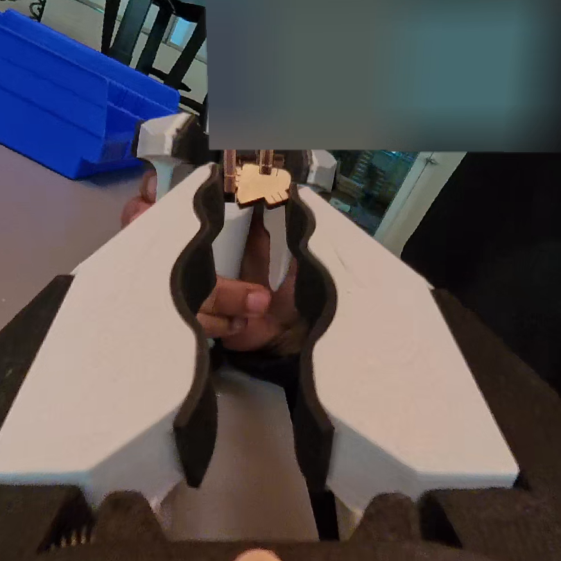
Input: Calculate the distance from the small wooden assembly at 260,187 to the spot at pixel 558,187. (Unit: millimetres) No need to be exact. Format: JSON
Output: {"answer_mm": 175}
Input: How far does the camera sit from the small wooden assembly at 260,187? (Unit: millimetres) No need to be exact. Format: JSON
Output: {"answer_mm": 140}
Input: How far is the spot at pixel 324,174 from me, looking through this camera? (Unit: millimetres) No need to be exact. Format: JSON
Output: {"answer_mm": 188}
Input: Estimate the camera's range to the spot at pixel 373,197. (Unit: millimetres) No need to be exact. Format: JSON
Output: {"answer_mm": 4661}
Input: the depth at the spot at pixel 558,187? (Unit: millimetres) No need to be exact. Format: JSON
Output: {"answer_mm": 246}
